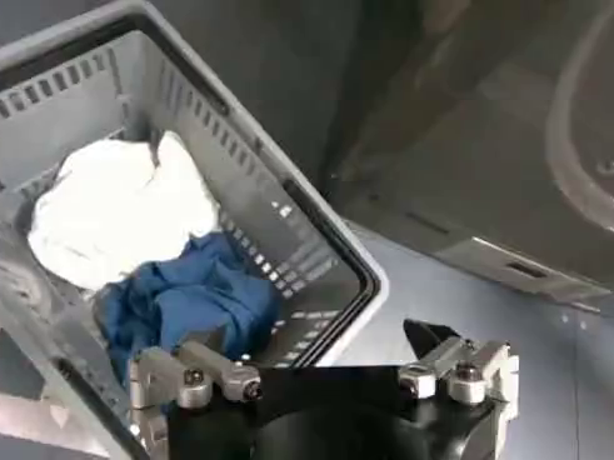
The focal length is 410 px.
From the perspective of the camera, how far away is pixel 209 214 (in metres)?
0.533

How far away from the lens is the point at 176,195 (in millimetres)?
506

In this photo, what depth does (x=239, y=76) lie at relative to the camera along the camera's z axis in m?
0.714

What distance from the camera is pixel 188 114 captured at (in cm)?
48.8

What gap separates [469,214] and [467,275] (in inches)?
8.69

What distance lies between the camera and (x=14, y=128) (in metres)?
0.425

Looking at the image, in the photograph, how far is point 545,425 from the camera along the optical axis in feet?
2.333

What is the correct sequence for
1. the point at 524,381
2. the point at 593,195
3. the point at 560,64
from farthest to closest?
the point at 524,381 → the point at 593,195 → the point at 560,64

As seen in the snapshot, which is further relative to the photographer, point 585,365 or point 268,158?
point 585,365

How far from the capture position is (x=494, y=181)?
49.4cm

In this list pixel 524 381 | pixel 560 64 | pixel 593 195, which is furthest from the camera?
pixel 524 381

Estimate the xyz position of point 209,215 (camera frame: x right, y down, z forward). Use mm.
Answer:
(-126, -19, 533)

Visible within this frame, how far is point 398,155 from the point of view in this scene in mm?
508

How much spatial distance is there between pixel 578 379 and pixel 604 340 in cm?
11.0

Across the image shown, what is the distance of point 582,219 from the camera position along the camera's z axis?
1.670 feet

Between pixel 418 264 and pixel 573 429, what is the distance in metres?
0.399

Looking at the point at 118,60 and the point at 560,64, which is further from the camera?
the point at 118,60

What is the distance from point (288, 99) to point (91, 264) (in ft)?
1.372

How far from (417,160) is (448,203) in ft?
0.320

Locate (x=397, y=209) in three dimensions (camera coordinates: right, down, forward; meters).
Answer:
(0.136, -0.031, 0.630)

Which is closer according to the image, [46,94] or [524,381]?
[46,94]

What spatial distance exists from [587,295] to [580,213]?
315 millimetres

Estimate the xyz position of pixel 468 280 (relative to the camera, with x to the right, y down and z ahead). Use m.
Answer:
(0.296, 0.093, 0.759)
